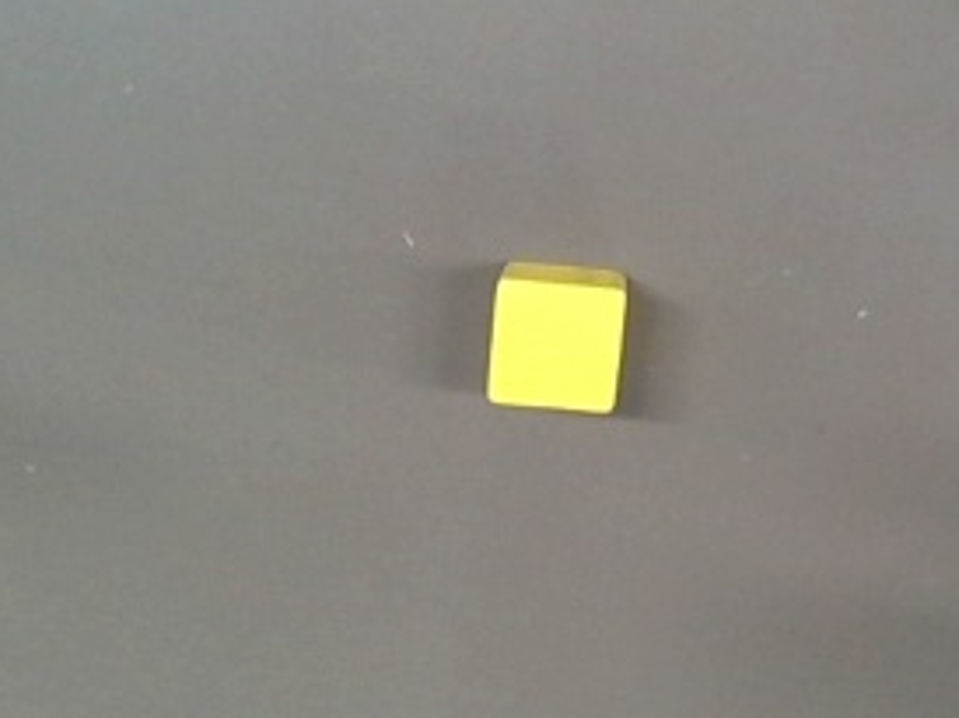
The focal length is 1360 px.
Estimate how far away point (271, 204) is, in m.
0.565
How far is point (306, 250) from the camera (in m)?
0.568
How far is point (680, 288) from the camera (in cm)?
57.2
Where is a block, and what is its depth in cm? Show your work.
Position in the image: (558, 337)
Edges: (552, 412), (565, 265)
Span in pixels = √((565 − 552)² + (412 − 265)²) = 148 px
True span ≈ 5.7 cm
Depth = focal length × true span / span in pixels = 1360 × 5.7 / 148 = 52.4 cm
